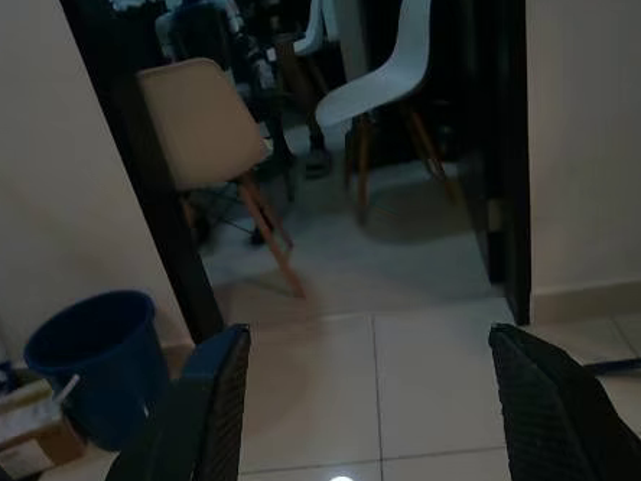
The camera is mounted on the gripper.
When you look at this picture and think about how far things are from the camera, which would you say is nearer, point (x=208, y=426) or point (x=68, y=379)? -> Point (x=208, y=426).
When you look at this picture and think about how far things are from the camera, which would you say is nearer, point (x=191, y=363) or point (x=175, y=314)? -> Point (x=191, y=363).
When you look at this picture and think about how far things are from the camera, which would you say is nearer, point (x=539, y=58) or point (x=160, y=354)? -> Point (x=539, y=58).
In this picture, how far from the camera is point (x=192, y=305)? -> 136.6 cm.
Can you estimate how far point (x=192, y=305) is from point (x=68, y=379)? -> 33.3 cm.
